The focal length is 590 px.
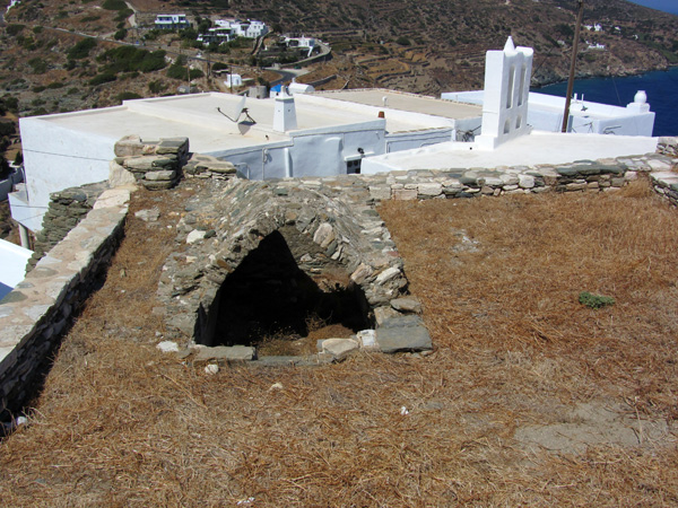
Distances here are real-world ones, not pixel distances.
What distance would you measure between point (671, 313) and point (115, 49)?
221 feet

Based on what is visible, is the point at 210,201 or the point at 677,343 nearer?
the point at 677,343

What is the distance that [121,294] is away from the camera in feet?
21.2

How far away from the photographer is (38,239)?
952 cm

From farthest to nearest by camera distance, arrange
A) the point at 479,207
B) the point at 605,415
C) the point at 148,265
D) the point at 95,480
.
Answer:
the point at 479,207 > the point at 148,265 > the point at 605,415 > the point at 95,480

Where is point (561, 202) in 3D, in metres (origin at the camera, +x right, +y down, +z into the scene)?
(3.57, -0.83, 9.41)

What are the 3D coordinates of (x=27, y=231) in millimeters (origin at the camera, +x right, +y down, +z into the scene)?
(-10969, -776, 20641)

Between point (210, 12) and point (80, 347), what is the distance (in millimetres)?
82771

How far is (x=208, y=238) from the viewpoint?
696 centimetres

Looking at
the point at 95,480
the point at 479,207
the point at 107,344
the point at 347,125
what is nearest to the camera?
the point at 95,480

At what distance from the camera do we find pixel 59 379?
4.89m

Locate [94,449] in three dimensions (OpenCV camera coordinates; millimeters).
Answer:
(-1710, 1370, 4094)

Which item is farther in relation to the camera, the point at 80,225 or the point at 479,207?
the point at 479,207

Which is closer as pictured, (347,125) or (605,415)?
(605,415)

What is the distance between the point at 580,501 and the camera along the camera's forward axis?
3.63m

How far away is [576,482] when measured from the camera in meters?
3.79

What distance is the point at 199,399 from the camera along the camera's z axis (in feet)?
15.3

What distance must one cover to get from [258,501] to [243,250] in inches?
116

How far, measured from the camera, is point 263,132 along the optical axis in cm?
1636

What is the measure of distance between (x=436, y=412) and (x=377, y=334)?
3.86ft

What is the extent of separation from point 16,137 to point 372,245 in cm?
5040

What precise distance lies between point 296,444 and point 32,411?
2.12 m

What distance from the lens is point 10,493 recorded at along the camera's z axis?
12.1 feet
